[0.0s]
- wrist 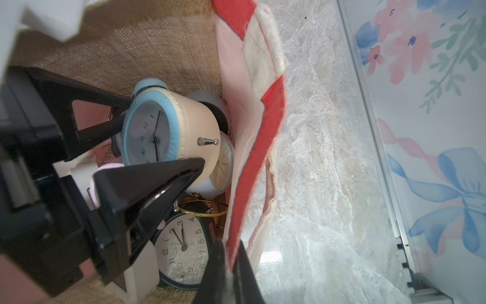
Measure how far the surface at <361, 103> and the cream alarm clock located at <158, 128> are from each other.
~14.9 inches
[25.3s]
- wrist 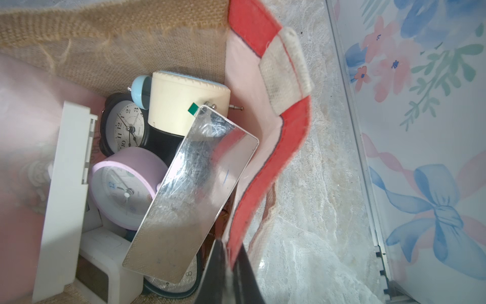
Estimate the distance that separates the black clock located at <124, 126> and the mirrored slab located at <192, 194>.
~5.7 inches
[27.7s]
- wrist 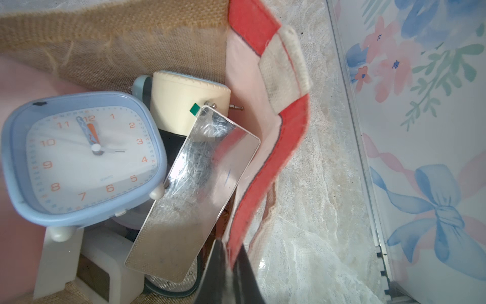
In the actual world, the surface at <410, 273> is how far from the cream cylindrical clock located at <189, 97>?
~18.7 inches
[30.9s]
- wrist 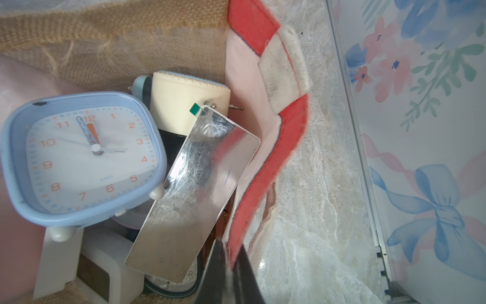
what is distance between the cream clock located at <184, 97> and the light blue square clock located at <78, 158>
~3.7 inches
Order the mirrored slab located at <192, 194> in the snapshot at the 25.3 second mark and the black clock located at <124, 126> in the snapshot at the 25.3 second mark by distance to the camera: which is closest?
The mirrored slab
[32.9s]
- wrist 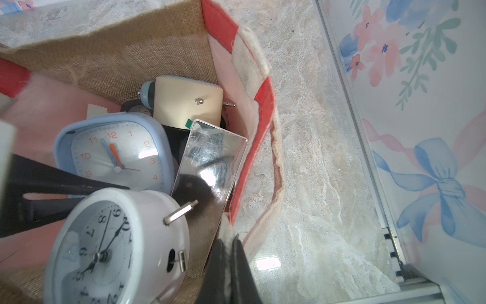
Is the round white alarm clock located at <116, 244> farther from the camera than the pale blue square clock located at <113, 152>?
No
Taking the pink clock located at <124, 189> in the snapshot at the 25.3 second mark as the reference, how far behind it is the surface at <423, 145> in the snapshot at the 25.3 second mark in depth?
~2.9 inches
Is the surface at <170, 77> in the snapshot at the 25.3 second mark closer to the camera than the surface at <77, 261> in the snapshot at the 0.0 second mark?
No
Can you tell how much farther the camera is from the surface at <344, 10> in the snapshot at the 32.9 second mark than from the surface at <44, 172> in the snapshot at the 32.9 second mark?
~10.6 inches
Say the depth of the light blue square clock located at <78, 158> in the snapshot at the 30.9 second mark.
~4.9 inches
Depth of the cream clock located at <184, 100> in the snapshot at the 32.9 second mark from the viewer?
~7.8 inches
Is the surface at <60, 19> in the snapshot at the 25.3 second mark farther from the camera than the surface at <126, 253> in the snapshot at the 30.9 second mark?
No
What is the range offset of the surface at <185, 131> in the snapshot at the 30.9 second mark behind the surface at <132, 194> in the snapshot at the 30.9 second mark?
~1.7 inches
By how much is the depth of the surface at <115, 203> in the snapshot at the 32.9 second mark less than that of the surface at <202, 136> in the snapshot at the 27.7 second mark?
1.7 inches
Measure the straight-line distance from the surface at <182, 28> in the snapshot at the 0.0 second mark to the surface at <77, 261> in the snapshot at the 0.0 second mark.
~6.6 inches
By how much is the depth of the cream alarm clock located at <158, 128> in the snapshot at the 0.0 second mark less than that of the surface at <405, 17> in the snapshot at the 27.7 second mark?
4.6 inches
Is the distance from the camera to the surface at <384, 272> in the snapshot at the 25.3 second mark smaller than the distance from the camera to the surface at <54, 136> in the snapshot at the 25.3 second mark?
No
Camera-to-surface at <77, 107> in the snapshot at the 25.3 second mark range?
~6.3 inches
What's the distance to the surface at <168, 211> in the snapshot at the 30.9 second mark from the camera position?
~6.8 inches
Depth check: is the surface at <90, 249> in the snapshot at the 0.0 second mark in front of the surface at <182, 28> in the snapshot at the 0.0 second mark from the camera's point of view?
Yes
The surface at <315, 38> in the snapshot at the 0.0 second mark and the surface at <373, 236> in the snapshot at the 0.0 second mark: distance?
~14.8 inches
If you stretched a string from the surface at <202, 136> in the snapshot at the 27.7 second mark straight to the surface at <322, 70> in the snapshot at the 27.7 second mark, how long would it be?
~13.5 inches
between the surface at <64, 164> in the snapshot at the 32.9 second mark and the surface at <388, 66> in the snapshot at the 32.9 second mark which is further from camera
The surface at <388, 66> in the snapshot at the 32.9 second mark
